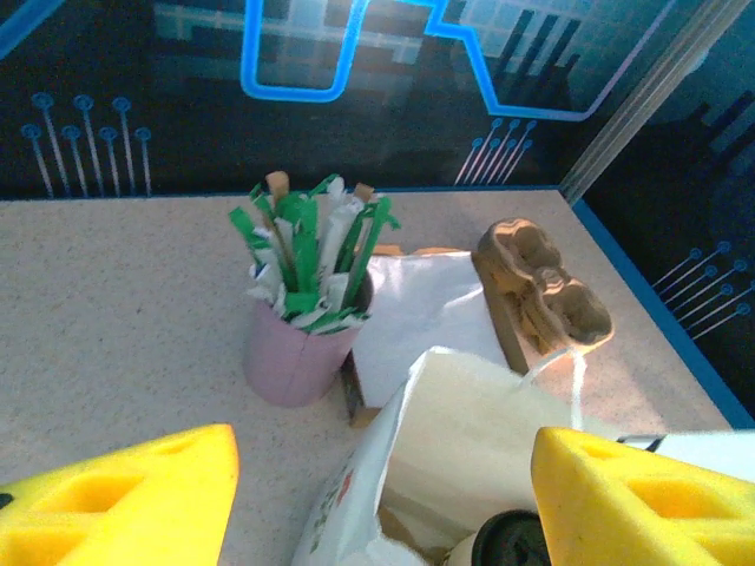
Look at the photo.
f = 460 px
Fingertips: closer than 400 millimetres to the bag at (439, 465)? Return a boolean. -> true
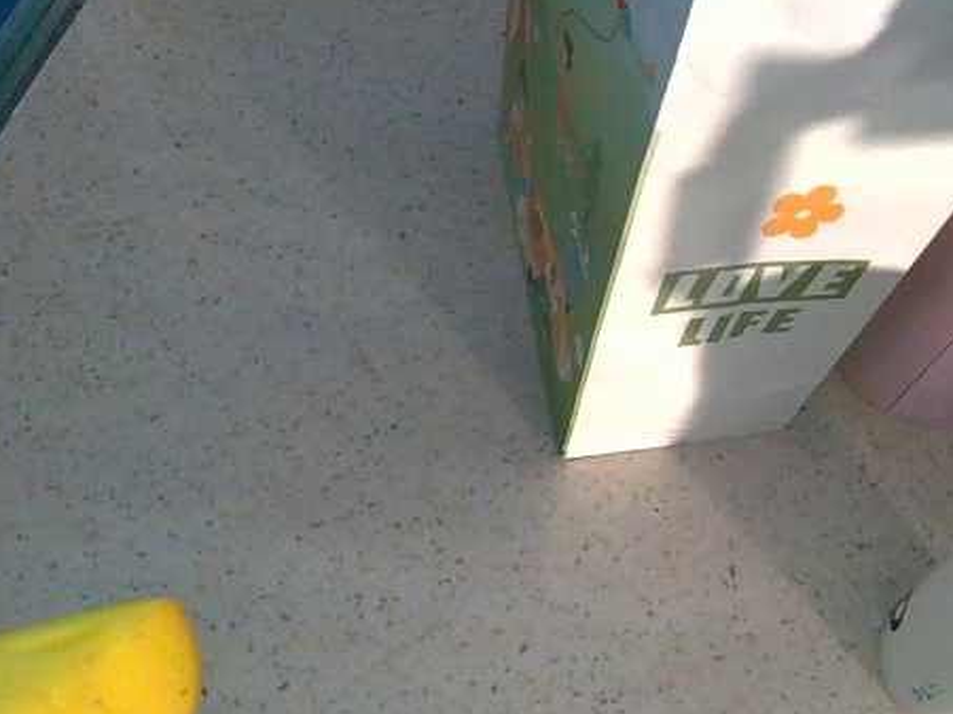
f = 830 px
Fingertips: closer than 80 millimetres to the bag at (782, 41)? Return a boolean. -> false
